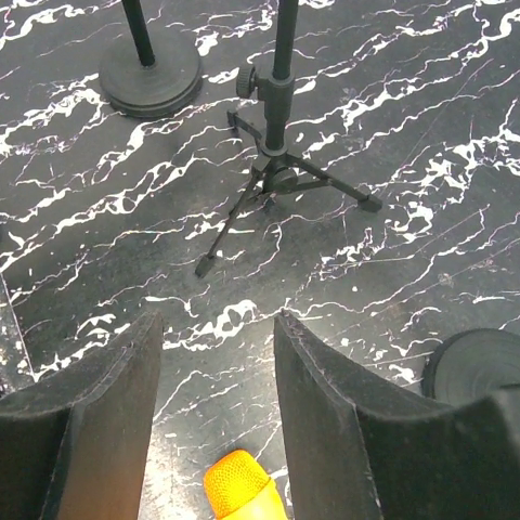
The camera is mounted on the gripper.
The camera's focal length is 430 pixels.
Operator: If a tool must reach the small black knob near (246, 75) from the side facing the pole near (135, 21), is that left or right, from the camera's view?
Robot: left
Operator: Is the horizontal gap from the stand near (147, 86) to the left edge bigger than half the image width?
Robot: no
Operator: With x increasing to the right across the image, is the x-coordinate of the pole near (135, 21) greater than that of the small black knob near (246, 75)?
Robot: no
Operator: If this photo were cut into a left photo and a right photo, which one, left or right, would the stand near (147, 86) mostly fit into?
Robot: left
